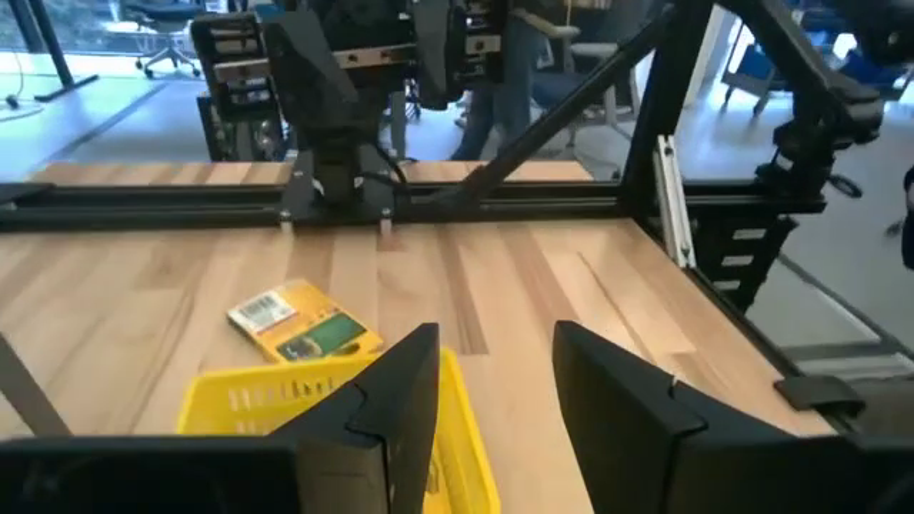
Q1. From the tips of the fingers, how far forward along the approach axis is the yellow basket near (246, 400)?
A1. approx. 0.132 meters

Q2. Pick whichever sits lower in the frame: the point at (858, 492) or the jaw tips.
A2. the point at (858, 492)

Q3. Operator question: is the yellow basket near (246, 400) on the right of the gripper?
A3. no

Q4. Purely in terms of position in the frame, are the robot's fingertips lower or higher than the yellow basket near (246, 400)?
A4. higher

